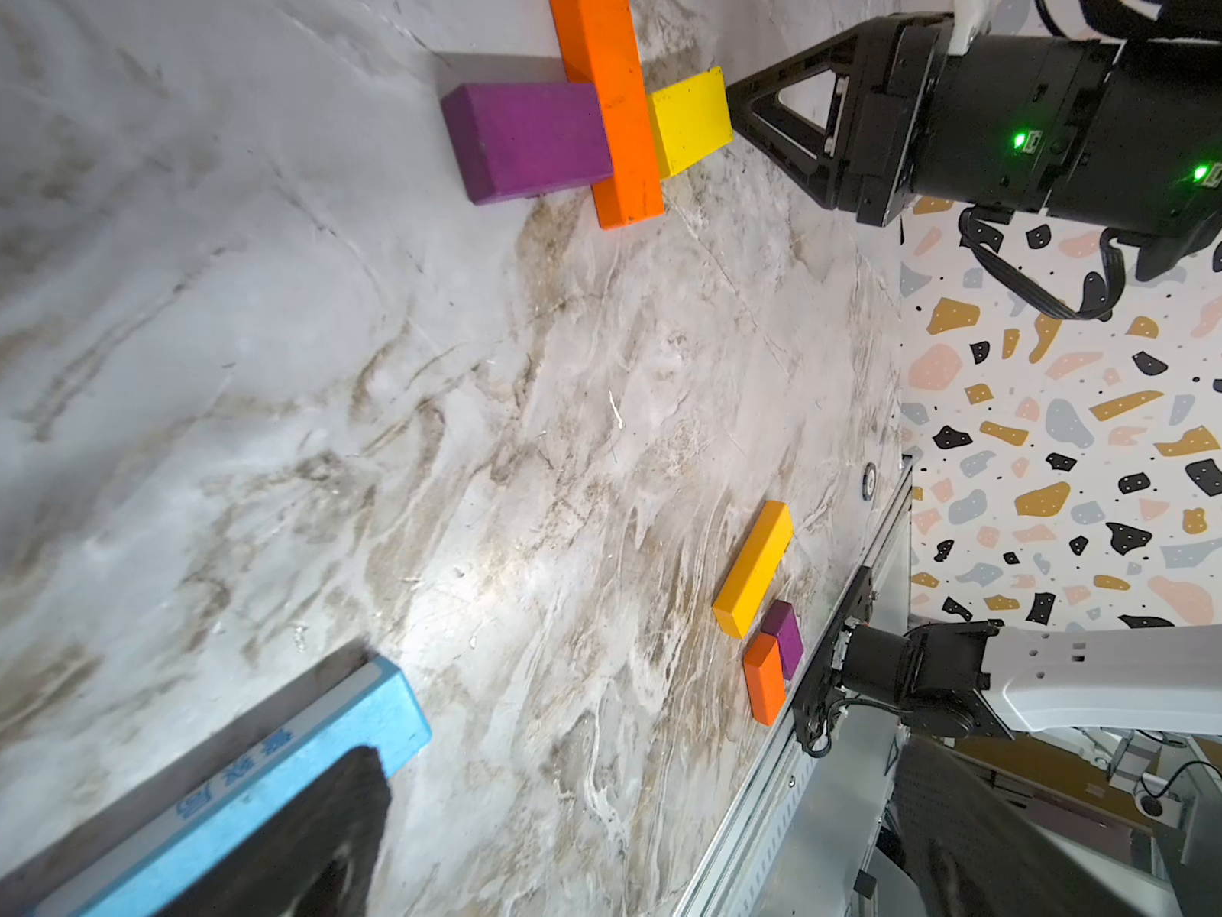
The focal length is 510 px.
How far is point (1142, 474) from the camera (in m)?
0.58
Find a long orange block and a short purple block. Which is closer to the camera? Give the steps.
Long orange block: at (764, 660), depth ≈ 36.6 cm
Short purple block: at (530, 141), depth ≈ 16.9 cm
Compare the depths: 16.9 < 36.6
Closer to the camera: short purple block
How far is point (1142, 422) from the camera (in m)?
0.56
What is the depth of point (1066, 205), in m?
0.21
